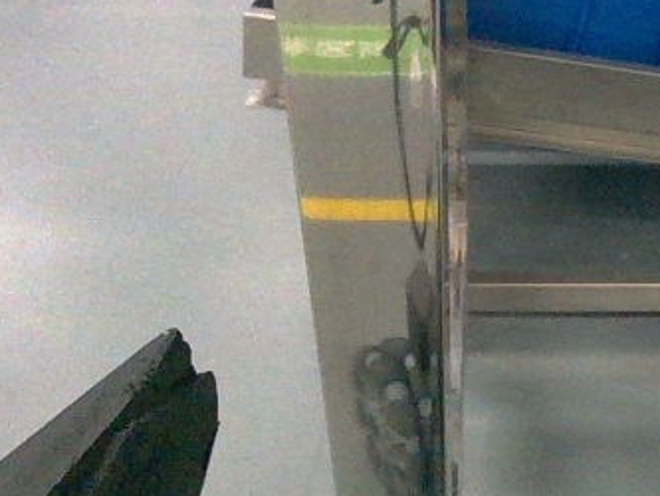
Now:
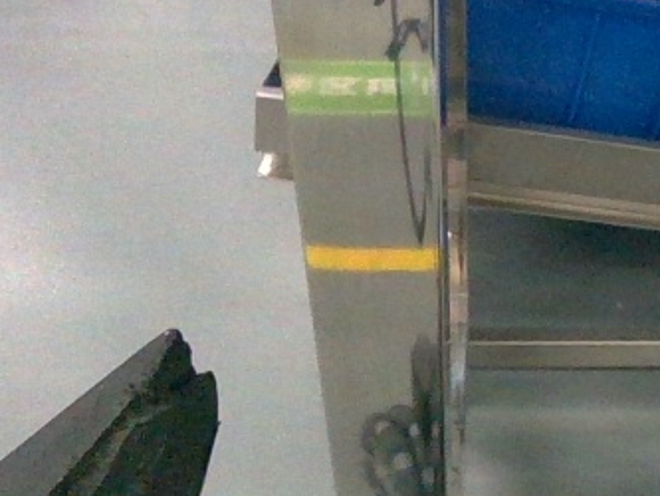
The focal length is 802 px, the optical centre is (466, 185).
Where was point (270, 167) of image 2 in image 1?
[259, 97]
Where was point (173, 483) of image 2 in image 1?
on the gripper
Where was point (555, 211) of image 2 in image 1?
[560, 144]
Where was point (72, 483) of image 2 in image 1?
on the gripper
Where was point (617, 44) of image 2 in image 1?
out of view
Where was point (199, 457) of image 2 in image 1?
on the gripper
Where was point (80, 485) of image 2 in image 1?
on the gripper
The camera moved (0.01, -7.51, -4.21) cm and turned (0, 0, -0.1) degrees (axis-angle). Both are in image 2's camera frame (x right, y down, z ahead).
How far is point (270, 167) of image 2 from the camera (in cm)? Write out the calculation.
Same point in image 1: (259, 97)
Lens distortion: small
Without the rotation = (259, 97) rotated by (0, 0, 0.1) degrees = (259, 97)
Shift in y = 97 − 167 = -70 px
Pixels from centre = 97 − 185 = -88 px
Depth = (focal length × move down − pixels from centre × move ahead) / shift = (802 × (-7.51) − (-88) × (-4.21)) / (-70) = (-6023.02 − 370.48) / (-70) = -6393.5 / (-70) = 91.3 cm
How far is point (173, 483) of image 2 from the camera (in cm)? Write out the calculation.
Same point in image 1: it moves with the camera, so can't triangulate
Depth ≈ 8.9 cm
